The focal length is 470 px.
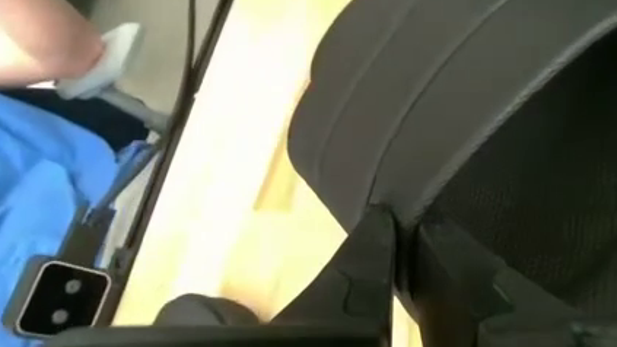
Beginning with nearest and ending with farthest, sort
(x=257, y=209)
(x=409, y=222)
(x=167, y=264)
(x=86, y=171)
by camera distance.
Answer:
(x=409, y=222), (x=257, y=209), (x=167, y=264), (x=86, y=171)

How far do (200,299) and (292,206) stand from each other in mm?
67

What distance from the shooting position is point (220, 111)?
0.348 metres

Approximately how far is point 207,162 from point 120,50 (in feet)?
1.903

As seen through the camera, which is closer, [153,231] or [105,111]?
[153,231]

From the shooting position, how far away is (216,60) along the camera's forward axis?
0.384 metres

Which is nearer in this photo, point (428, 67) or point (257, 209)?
point (428, 67)

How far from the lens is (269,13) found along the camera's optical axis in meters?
0.361

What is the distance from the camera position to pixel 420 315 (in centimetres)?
8.9

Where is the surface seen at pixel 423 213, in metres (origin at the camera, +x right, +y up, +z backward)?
(0.024, -0.008, -0.097)

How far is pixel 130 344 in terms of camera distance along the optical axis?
0.123 ft

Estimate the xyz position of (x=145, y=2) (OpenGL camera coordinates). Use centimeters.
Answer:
(-109.3, 116.1, -326.5)

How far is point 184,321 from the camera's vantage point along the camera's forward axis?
0.233m

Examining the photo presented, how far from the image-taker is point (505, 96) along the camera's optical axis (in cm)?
9.2

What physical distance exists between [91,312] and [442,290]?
0.299 meters

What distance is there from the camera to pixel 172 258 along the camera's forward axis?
0.316m

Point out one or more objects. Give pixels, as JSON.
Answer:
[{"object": "wide strap", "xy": [499, 43]}]

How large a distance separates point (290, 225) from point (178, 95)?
0.183 m
